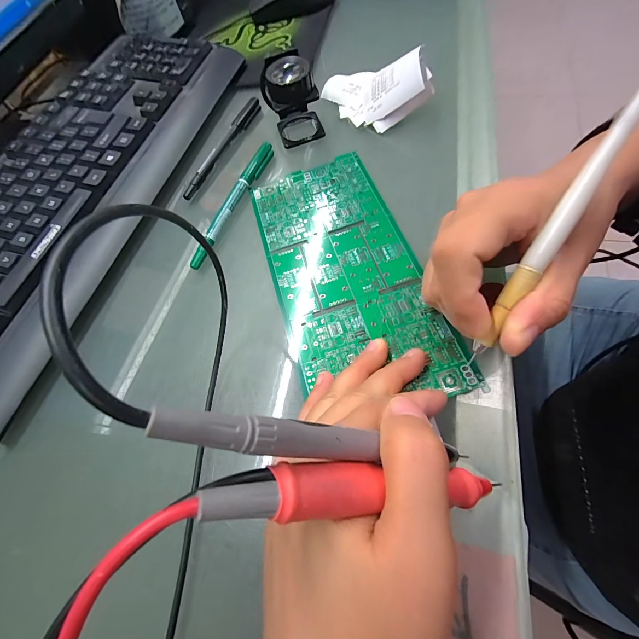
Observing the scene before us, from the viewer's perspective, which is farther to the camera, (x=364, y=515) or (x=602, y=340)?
(x=602, y=340)

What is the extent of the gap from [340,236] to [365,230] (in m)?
0.02

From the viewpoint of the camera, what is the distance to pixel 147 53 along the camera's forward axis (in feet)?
1.12

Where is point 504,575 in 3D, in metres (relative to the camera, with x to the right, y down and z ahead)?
(0.084, 0.116, 0.139)

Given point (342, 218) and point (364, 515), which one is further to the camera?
point (342, 218)

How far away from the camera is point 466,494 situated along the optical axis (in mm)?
124

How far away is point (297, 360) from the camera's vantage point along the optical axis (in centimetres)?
19.3

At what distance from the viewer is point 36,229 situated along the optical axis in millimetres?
243

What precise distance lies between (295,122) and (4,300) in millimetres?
284

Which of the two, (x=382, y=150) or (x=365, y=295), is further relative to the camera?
(x=382, y=150)

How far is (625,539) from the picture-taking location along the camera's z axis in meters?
0.26

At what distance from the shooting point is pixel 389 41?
43.5 centimetres

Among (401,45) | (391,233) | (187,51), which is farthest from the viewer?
(401,45)

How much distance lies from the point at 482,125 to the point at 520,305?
8.22 inches

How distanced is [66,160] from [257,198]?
6.95 inches

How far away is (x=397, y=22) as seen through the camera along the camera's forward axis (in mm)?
420

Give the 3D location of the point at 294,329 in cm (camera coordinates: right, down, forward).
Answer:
(-1.7, 0.7, 20.3)

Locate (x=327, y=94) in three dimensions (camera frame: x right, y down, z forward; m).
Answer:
(0.008, -0.231, 0.313)

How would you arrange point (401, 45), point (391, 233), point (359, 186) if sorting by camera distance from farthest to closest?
point (401, 45), point (359, 186), point (391, 233)

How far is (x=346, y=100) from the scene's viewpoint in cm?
30.0

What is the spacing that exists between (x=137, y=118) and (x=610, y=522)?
1.869 ft

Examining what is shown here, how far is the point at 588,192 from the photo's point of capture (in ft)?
0.41

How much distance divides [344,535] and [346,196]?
0.23 meters
